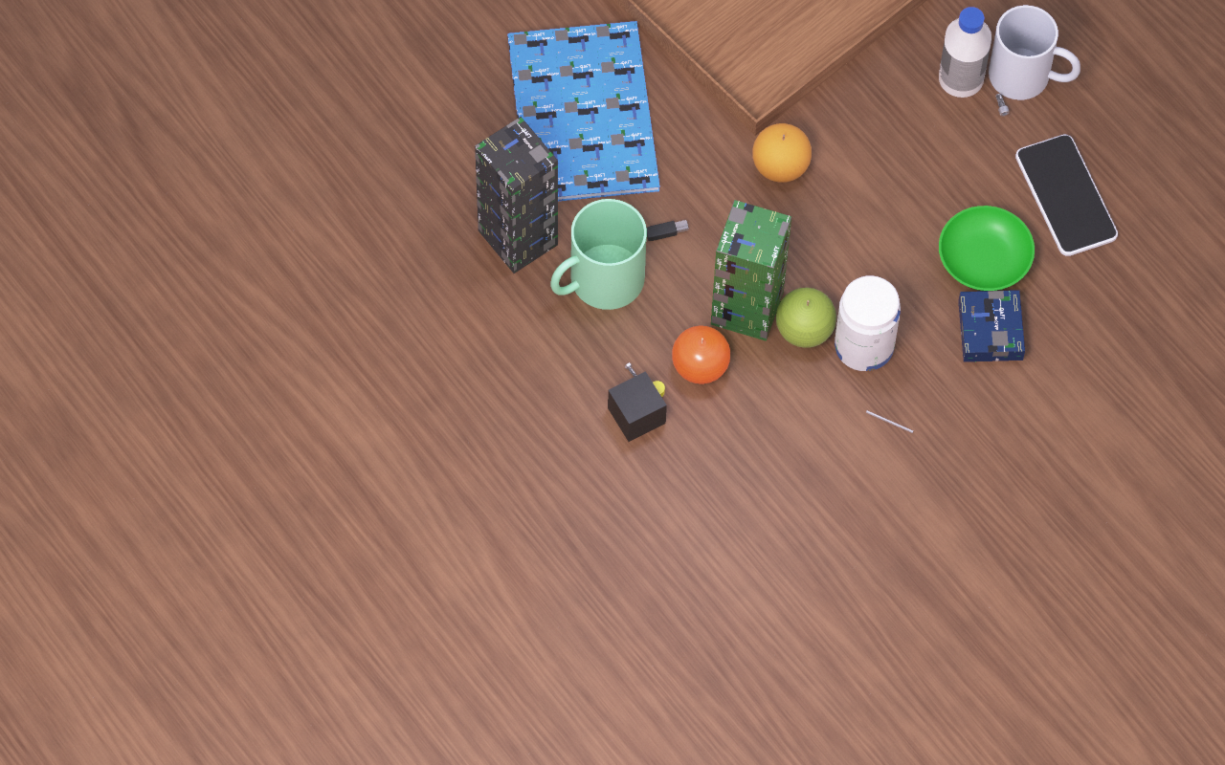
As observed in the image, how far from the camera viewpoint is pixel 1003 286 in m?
4.89

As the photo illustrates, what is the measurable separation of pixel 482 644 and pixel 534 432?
10.97 inches

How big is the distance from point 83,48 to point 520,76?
21.48 inches

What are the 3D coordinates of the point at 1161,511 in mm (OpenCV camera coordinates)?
(648, 152, 4789)

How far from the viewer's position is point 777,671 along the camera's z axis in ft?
15.40

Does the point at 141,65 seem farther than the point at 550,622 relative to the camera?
Yes

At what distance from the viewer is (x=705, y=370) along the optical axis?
4808 mm

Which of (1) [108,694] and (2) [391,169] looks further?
(2) [391,169]

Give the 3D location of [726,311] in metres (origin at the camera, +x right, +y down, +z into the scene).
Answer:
(0.137, -0.085, 4.844)

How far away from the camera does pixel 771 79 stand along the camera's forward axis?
5.04 m

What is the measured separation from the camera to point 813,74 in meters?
5.04

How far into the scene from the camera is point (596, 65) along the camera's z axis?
503.2cm

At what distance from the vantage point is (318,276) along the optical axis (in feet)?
16.12

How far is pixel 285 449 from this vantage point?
15.784ft

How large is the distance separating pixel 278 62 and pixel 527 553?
734 mm

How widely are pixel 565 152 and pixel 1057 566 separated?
0.80 meters
